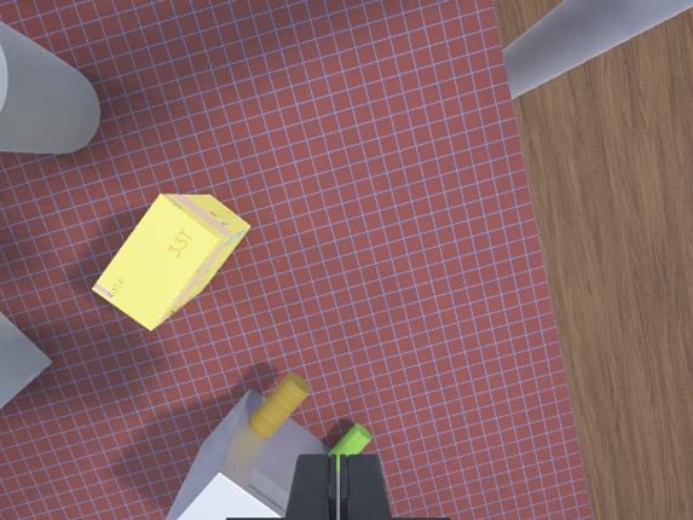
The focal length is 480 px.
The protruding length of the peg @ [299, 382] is 1.6 inches.
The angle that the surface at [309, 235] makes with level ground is 0 deg.
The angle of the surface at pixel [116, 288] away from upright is 90 deg.
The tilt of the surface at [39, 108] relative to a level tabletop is 88 deg.
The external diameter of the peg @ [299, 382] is 0.7 inches.
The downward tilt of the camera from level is 82 deg.
